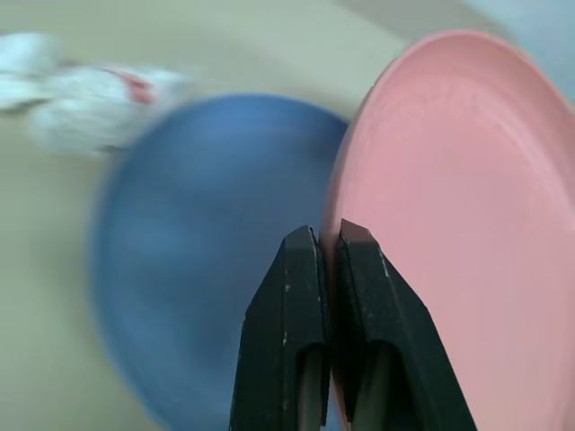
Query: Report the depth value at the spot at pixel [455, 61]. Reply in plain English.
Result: In camera coordinates, the spot at pixel [455, 61] has a depth of 151 millimetres.
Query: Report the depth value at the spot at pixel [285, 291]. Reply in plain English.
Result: In camera coordinates, the spot at pixel [285, 291] has a depth of 68 millimetres.
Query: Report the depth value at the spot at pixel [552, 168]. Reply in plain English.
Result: In camera coordinates, the spot at pixel [552, 168] has a depth of 199 millimetres.
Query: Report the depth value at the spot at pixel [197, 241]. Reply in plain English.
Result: In camera coordinates, the spot at pixel [197, 241] has a depth of 180 millimetres.
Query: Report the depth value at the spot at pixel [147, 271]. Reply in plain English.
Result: In camera coordinates, the spot at pixel [147, 271] has a depth of 159 millimetres.
